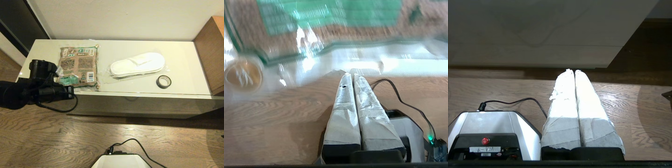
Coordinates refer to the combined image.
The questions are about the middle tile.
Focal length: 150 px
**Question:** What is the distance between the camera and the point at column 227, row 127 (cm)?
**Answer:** Roughly 79.3 centimeters from the viewpoint.

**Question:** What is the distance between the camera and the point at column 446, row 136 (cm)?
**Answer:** Roughly 103.0 centimeters from the viewpoint.

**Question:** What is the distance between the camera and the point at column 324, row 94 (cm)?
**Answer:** Roughly 81.6 centimeters from the viewpoint.

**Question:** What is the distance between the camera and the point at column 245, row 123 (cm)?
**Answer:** Roughly 80.1 centimeters from the viewpoint.

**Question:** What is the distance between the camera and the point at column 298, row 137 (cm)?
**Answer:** Roughly 86.9 centimeters from the viewpoint.

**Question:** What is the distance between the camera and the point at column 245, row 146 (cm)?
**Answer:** Roughly 83.8 centimeters from the viewpoint.

